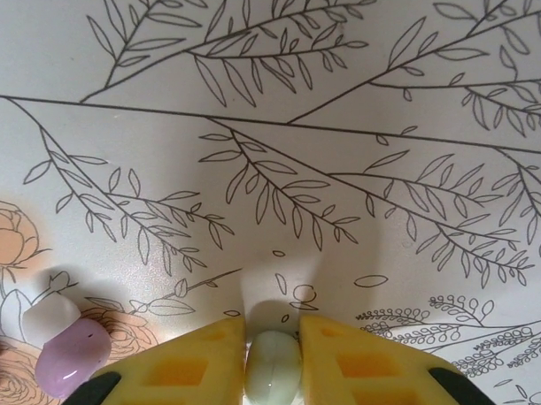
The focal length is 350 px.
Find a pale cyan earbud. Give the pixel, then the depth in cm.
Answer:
(274, 382), 8.2 cm

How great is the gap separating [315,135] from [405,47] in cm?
2.2

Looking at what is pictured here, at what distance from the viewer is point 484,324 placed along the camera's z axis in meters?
0.091

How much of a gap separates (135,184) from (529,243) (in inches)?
3.53

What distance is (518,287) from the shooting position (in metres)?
0.085

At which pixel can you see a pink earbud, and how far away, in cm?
[73,357], 8.1 cm

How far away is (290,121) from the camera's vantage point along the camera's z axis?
0.220 feet

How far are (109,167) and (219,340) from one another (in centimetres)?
4.4

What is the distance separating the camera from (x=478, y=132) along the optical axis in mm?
67

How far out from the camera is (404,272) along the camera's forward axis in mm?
83

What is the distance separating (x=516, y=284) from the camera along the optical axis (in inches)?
3.33

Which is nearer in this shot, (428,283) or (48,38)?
(48,38)

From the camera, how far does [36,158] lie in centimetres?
7.1

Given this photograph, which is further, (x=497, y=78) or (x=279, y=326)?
(x=279, y=326)

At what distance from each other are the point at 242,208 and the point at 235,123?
19mm

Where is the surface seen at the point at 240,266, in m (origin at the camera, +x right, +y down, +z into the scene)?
(-0.007, 0.015, 0.083)

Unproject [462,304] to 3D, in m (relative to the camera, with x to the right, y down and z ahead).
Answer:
(0.049, 0.026, 0.088)

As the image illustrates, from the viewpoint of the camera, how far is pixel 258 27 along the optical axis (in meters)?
0.059
